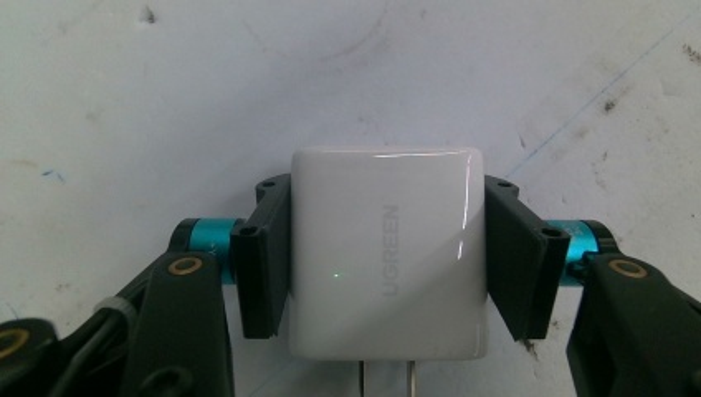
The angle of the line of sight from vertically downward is 6 deg.
